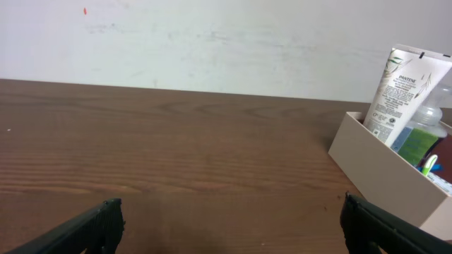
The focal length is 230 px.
Operator: Left of the end effector or right of it, where's the tube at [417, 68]?
Robot: Right.
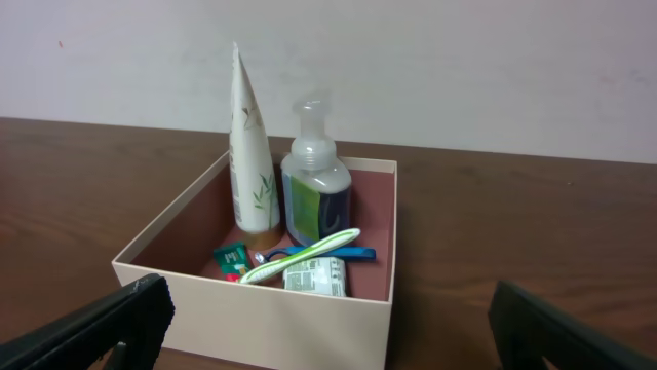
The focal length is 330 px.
Operator: Left of the end effector or right of it, where's the toothbrush at [341, 237]?
Robot: Right.
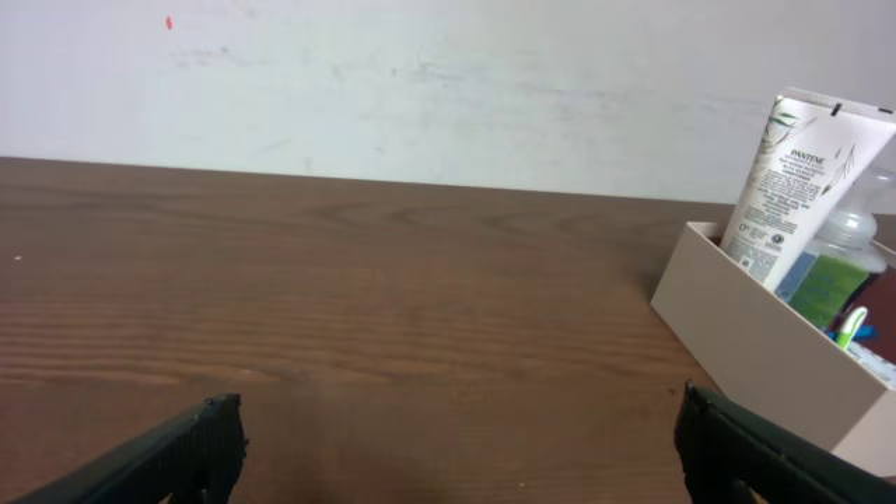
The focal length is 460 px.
Operator: Left of the end effector or right of it, where's the tube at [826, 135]?
Robot: Right.
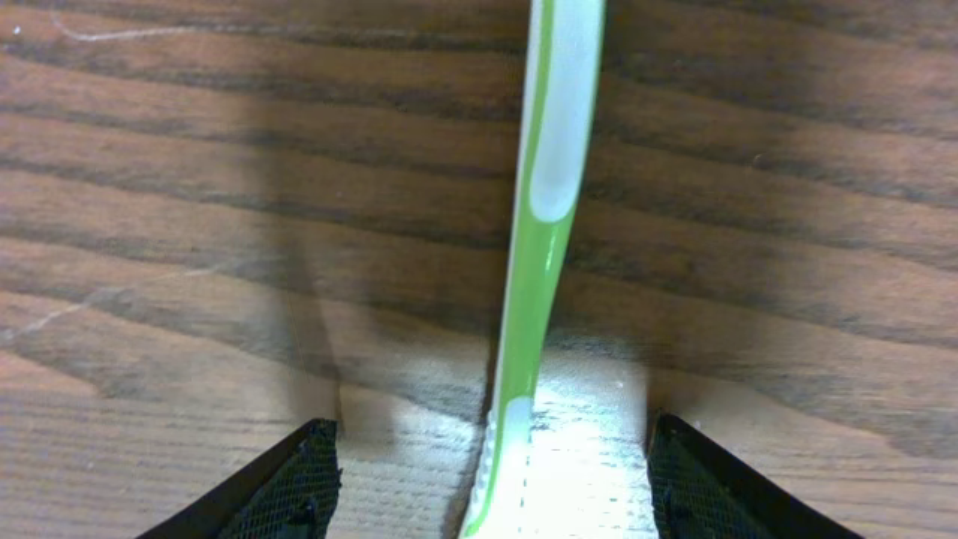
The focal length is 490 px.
Operator: Left of the end effector or right of it, where's the toothbrush?
Robot: Right.
